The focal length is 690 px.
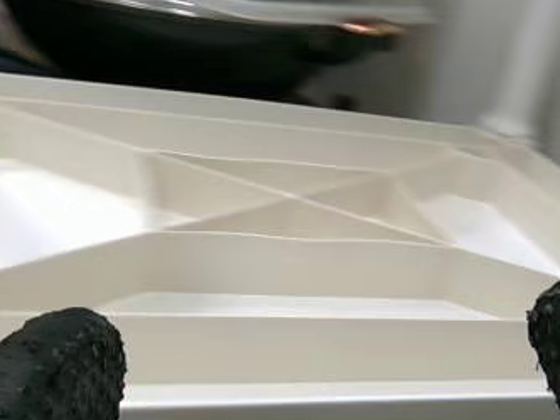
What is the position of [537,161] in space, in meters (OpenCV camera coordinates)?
(0.206, -0.039, 0.553)

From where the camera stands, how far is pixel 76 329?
8.8 centimetres

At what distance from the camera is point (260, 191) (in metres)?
0.37

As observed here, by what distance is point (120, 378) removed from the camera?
0.325ft

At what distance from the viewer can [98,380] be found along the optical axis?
3.49 inches

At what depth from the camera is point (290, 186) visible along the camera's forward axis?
40.0 cm

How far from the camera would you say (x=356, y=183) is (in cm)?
42.2

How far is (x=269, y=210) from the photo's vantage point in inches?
13.95

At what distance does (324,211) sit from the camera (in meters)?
0.36

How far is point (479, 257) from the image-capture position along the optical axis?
13.56 inches
